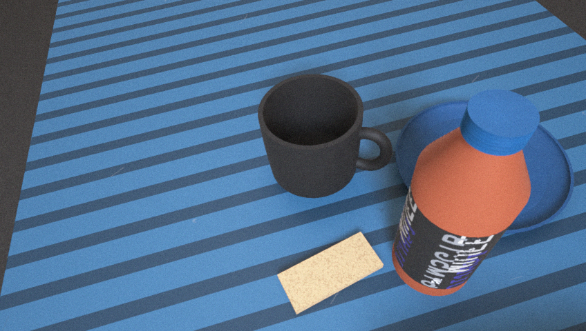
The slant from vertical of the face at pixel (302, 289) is 90 deg.
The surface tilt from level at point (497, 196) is 63 deg.
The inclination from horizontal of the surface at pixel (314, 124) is 87 deg.
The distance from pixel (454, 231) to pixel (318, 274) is 12.1 centimeters.
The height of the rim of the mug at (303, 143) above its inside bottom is 6.9 centimeters.
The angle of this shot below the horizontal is 53 deg.
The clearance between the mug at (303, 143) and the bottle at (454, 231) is 4.5 centimeters.
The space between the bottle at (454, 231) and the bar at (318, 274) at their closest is 0.9 centimeters.
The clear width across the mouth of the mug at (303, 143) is 7.7 centimeters.
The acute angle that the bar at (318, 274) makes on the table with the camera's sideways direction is 27 deg.
